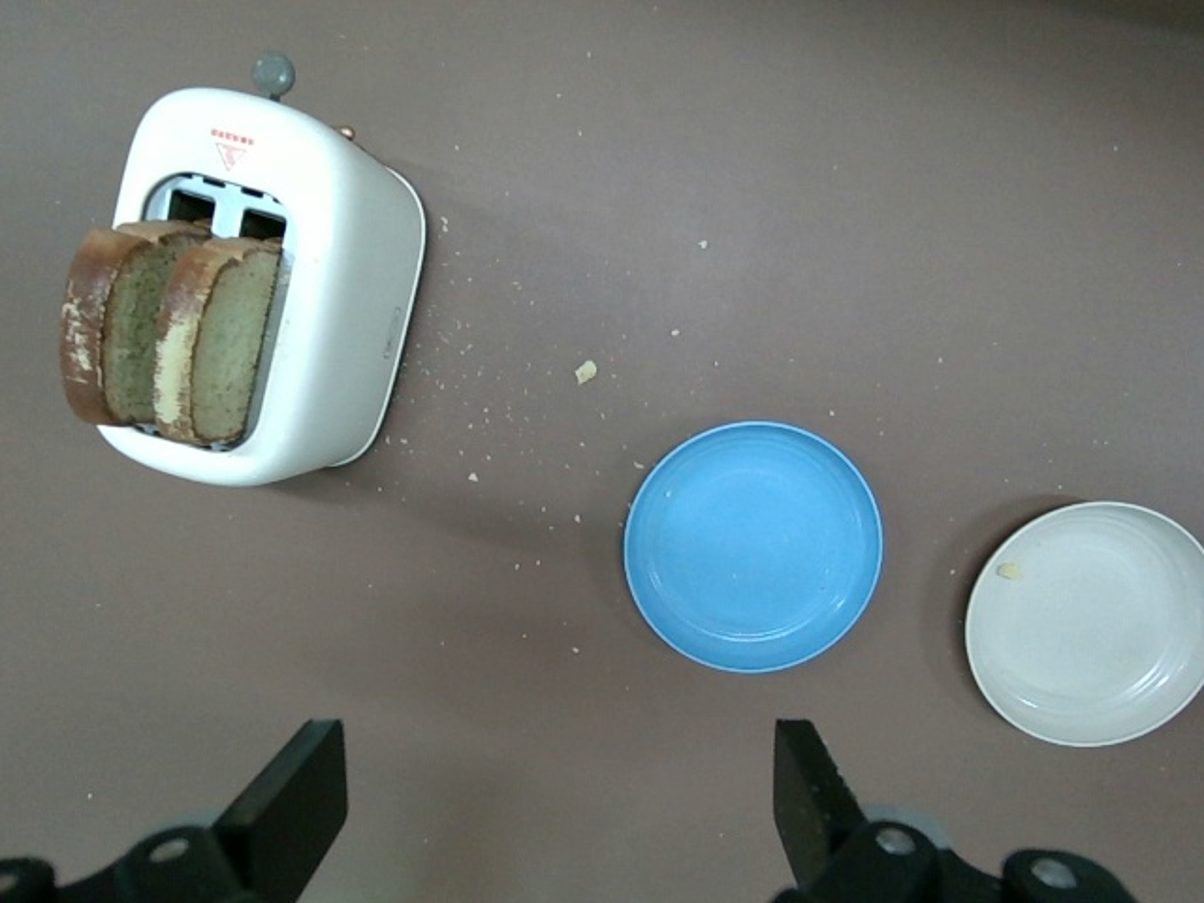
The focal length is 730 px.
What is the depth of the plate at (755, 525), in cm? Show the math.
True size ≈ 19.7 cm
Opposite edges: (625, 547), (881, 547)
Apparent size = 881 − 625 = 256 px
Distance from the camera = focal length × true size ÷ apparent size = 730 × 19.7 ÷ 256 = 56.2 cm
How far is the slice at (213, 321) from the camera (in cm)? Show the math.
True size ≈ 10.3 cm
Opposite edges: (189, 441), (230, 240)
Apparent size = √((230 − 189)² + (441 − 240)²) = 205 px
Distance from the camera = focal length × true size ÷ apparent size = 730 × 10.3 ÷ 205 = 36.7 cm
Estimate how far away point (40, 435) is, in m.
0.584
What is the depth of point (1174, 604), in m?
0.560
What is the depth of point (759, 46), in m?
0.532
